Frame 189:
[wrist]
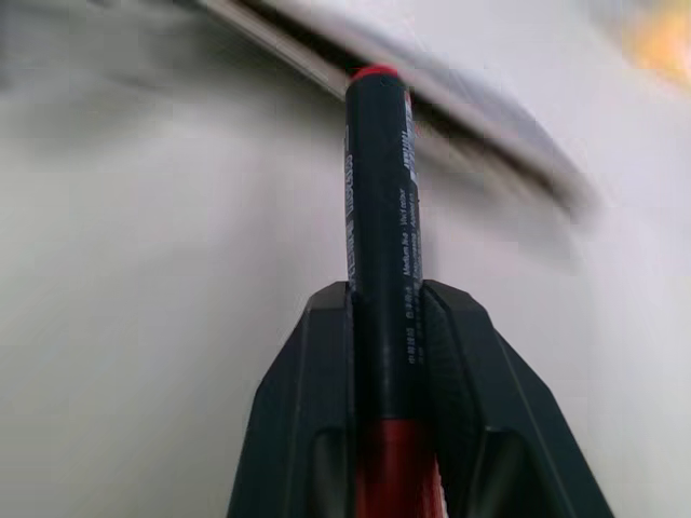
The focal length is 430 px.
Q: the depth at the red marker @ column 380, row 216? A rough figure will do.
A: about 93 millimeters
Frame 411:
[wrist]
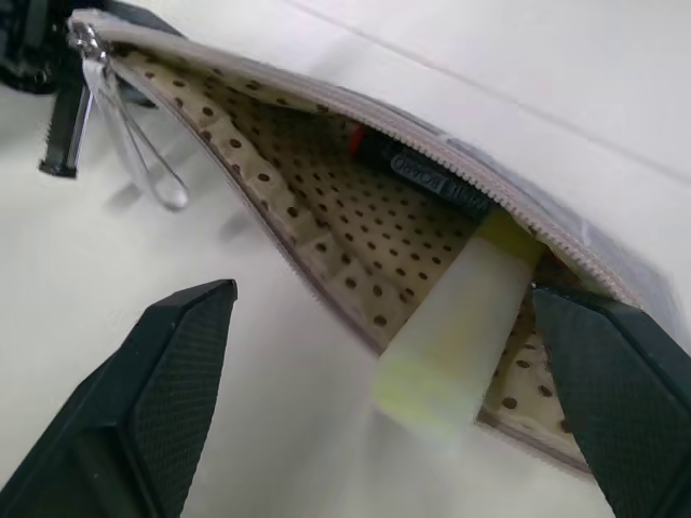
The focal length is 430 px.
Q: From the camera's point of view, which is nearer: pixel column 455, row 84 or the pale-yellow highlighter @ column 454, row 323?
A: the pale-yellow highlighter @ column 454, row 323
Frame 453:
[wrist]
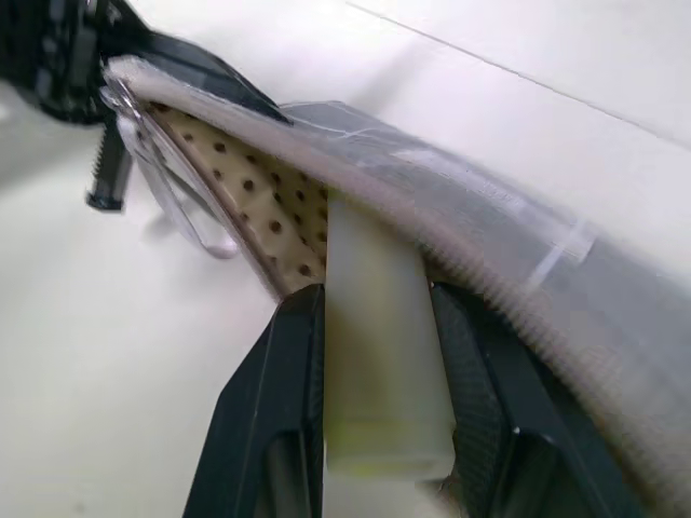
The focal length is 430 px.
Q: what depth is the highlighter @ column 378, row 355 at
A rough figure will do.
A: about 81 millimeters
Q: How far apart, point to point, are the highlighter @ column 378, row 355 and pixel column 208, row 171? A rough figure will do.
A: about 64 millimeters
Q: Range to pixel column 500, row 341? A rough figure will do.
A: about 70 millimeters
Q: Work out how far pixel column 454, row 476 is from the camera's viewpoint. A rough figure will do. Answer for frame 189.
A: about 64 millimeters
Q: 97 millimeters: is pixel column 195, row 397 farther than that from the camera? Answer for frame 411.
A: nope
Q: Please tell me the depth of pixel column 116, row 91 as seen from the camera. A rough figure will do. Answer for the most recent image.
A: about 109 millimeters
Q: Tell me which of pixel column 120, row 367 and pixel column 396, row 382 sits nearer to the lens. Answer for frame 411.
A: pixel column 120, row 367
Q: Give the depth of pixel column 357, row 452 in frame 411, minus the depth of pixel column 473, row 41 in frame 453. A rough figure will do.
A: -118 millimeters
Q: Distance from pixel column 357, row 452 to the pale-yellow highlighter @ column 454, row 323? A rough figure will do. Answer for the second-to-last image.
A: about 69 millimeters
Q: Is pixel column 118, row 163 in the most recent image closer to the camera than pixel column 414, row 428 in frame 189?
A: nope
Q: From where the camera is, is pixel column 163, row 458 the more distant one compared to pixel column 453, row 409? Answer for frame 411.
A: nope
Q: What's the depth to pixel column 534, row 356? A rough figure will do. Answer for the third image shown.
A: about 68 millimeters
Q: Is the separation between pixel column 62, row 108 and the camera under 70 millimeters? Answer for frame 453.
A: nope
